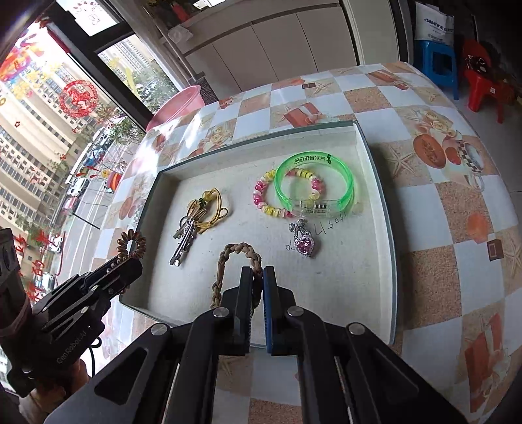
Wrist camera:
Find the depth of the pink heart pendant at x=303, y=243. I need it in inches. 6.6 inches
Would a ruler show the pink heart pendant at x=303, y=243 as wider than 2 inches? no
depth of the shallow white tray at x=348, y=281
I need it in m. 0.147 metres
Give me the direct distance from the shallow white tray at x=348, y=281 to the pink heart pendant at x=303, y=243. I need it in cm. 5.1 centimetres
